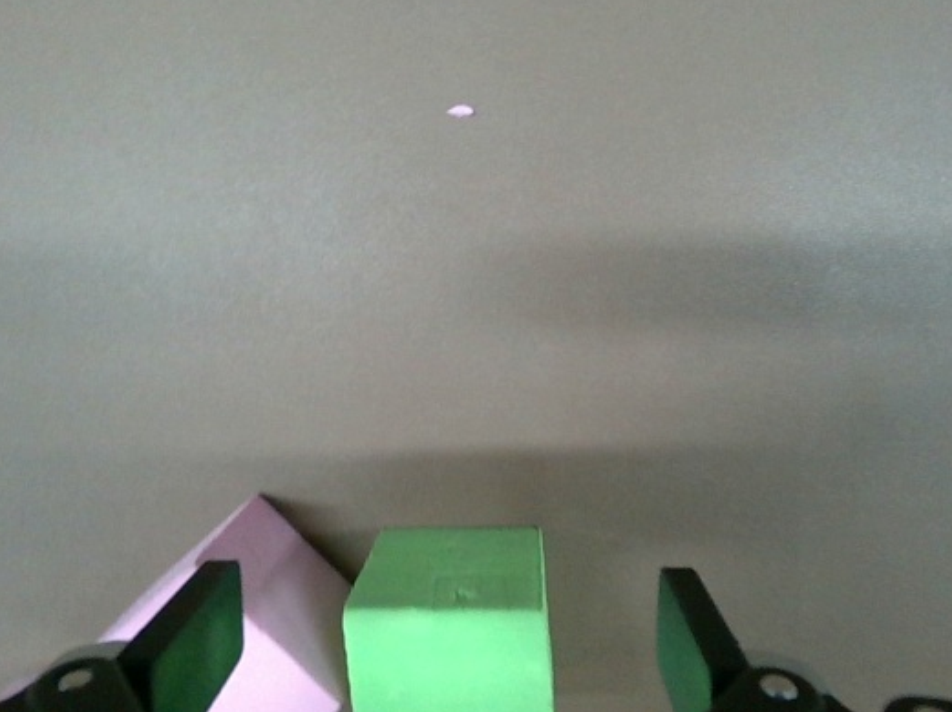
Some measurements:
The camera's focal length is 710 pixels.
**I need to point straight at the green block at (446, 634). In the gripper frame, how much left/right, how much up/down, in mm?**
left 4 mm; down 28 mm

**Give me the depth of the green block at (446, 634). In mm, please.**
roughly 205 mm

